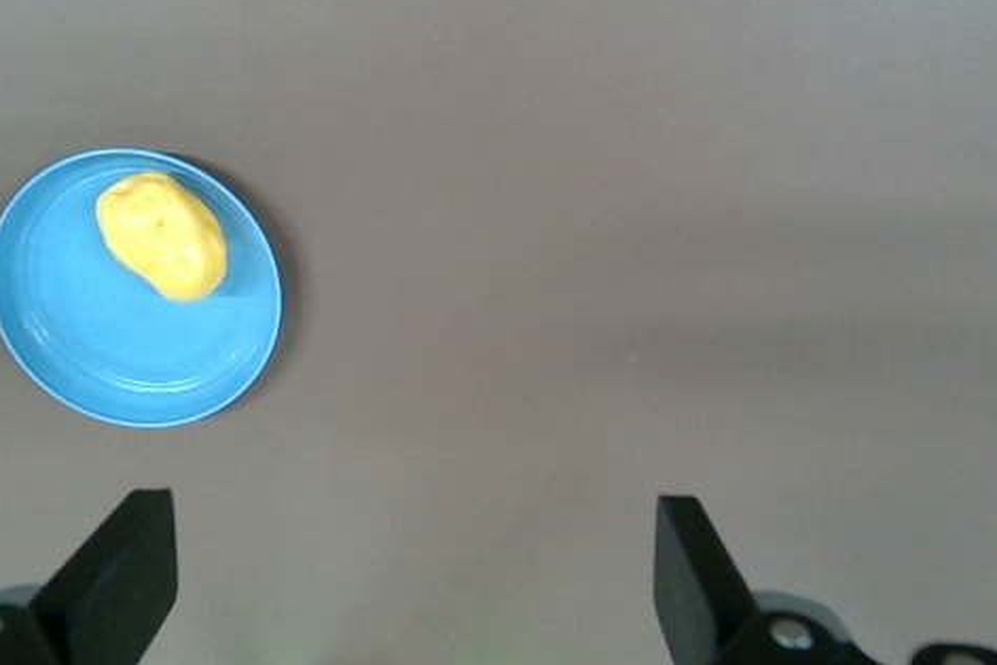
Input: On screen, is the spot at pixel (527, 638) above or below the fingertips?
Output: Below.
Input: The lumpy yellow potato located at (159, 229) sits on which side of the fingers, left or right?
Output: Left.
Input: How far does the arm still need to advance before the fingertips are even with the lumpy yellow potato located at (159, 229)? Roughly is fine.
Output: 0.35 m.
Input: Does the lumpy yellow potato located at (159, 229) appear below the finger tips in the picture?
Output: No.
